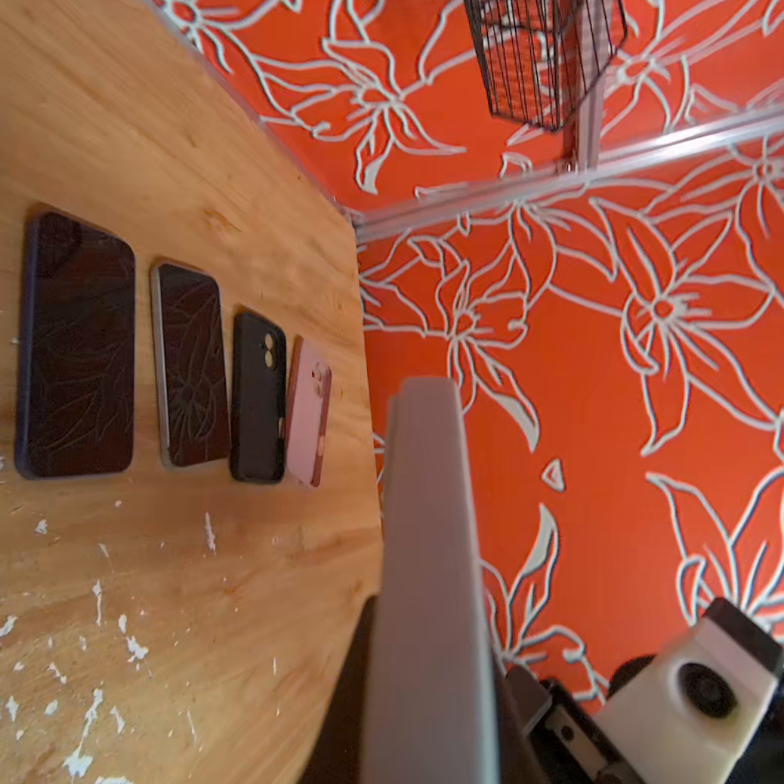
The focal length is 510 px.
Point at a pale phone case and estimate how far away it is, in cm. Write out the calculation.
Position in the image: (308, 395)
Opposite edges: (299, 481), (315, 347)
Size in the image = √((315 - 299)² + (481 - 347)²) = 135 px
Real size ≈ 15.2 cm
Distance = focal length · real size / size in the image = 510 · 15.2 / 135 = 57.4 cm
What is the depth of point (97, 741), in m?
0.282
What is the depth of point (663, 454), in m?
0.720
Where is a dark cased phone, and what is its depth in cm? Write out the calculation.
Position in the image: (182, 291)
Opposite edges: (183, 267), (197, 463)
Size in the image = √((197 - 183)² + (463 - 267)²) = 196 px
Real size ≈ 14.6 cm
Distance = focal length · real size / size in the image = 510 · 14.6 / 196 = 38.0 cm
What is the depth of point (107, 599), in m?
0.304
